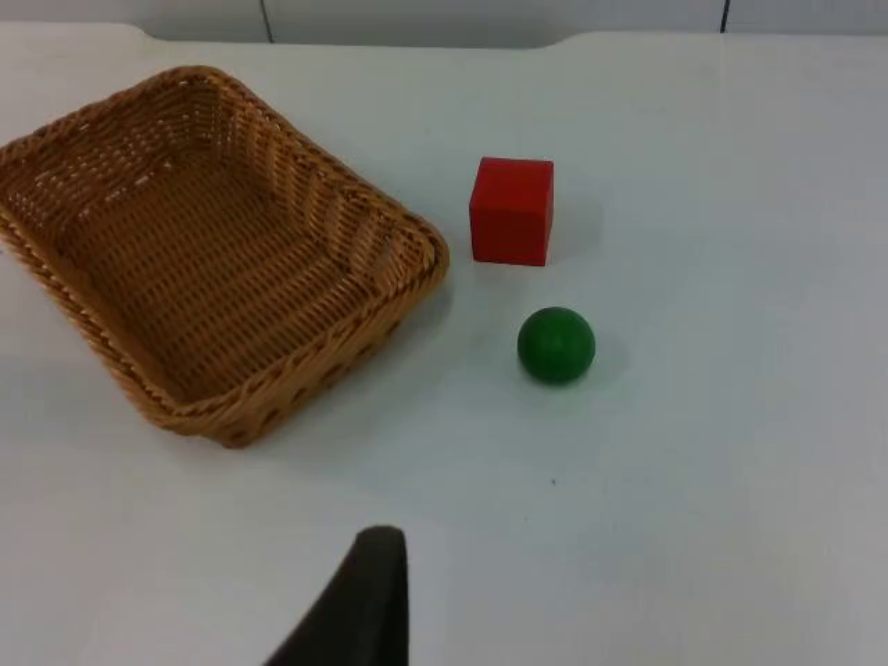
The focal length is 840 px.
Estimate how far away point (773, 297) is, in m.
0.514
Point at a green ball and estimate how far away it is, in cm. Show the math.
Position in the image: (555, 346)
Edges: (516, 346), (595, 346)
Apparent size = 595 − 516 = 79 px
True size ≈ 4.3 cm
Distance = focal length × true size / apparent size = 840 × 4.3 / 79 = 45.7 cm
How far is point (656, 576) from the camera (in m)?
0.403
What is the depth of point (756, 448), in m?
0.445
